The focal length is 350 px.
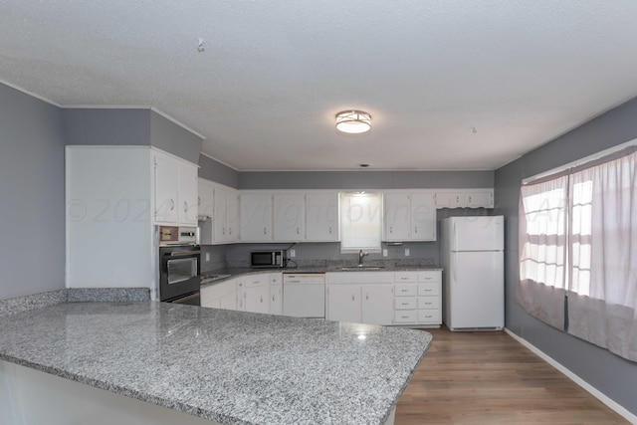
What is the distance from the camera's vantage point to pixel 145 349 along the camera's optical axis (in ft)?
5.15

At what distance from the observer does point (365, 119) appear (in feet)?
9.36

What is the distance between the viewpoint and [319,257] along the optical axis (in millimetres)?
5656

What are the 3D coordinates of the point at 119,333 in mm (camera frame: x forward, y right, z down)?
(1821, -1047, 640)

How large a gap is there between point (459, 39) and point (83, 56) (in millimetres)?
2054

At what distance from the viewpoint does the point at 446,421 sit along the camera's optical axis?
2.64 m

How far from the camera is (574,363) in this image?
3.29m

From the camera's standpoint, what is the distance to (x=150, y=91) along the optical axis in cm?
243

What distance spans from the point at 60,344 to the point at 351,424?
59.1 inches

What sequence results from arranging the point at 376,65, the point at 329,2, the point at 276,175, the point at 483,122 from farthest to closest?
the point at 276,175 → the point at 483,122 → the point at 376,65 → the point at 329,2

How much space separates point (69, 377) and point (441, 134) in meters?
3.40

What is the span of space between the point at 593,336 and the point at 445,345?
1669 millimetres

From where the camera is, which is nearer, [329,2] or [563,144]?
[329,2]

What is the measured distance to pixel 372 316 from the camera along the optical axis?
5055mm

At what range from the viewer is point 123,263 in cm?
272

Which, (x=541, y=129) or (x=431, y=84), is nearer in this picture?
(x=431, y=84)

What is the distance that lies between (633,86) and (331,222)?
3.77 m

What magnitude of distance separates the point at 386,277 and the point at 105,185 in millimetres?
3772

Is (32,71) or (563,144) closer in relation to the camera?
(32,71)

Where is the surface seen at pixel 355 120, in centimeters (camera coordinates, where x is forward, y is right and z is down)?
(282, 30, -75)

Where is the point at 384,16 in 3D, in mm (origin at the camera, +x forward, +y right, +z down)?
(1561, 299, -886)

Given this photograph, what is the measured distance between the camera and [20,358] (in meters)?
1.52

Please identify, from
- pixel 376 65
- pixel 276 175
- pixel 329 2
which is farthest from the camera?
pixel 276 175
